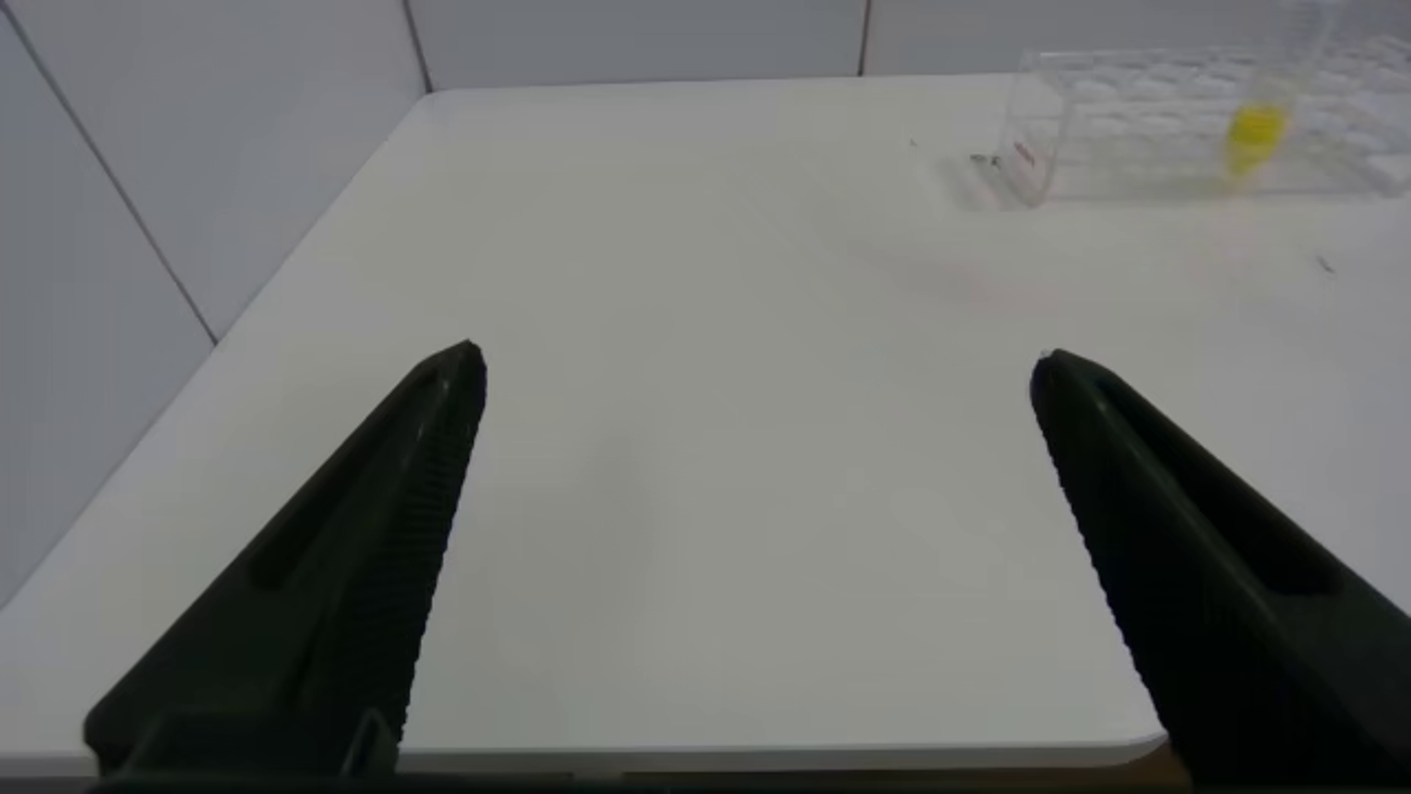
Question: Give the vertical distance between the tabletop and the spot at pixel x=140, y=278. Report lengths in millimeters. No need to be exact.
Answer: Measured up from the tabletop, the spot at pixel x=140, y=278 is at 56mm.

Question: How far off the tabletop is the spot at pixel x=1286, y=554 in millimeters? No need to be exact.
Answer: Relative to the tabletop, the height of the spot at pixel x=1286, y=554 is 166mm.

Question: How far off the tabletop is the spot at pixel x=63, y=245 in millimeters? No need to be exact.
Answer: The spot at pixel x=63, y=245 is 88mm above the tabletop.

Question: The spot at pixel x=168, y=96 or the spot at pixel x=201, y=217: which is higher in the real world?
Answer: Of the spot at pixel x=168, y=96 and the spot at pixel x=201, y=217, the spot at pixel x=168, y=96 is higher.

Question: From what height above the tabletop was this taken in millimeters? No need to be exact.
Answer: The lens's height over the tabletop is 231mm.

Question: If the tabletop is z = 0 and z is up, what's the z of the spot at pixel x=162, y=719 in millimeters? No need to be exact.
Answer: The spot at pixel x=162, y=719 is 173mm above the tabletop.

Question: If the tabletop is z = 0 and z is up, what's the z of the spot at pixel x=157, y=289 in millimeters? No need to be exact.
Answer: Relative to the tabletop, the height of the spot at pixel x=157, y=289 is 46mm.

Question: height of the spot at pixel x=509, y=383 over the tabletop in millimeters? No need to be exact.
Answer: The spot at pixel x=509, y=383 is 0mm above the tabletop.

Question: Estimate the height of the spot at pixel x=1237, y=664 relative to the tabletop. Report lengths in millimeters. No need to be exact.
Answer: The spot at pixel x=1237, y=664 is 161mm above the tabletop.

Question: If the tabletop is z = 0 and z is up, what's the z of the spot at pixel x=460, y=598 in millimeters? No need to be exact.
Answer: Relative to the tabletop, the height of the spot at pixel x=460, y=598 is 0mm.

